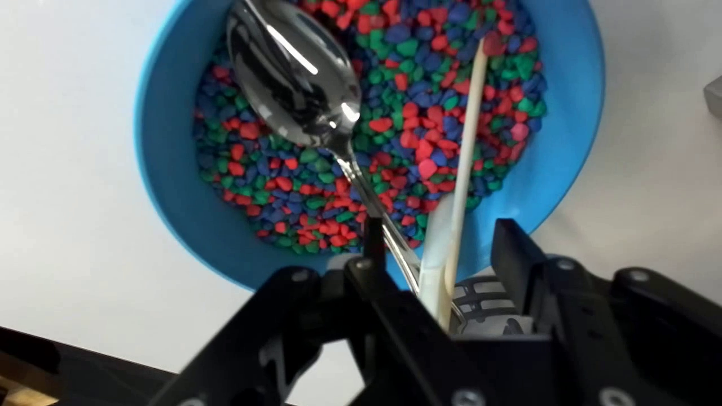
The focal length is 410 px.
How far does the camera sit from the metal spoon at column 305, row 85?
15.2 centimeters

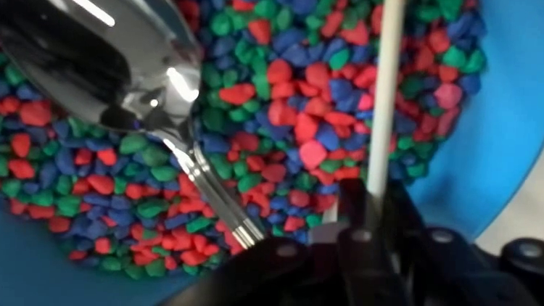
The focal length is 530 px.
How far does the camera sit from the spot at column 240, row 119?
15.9 centimeters

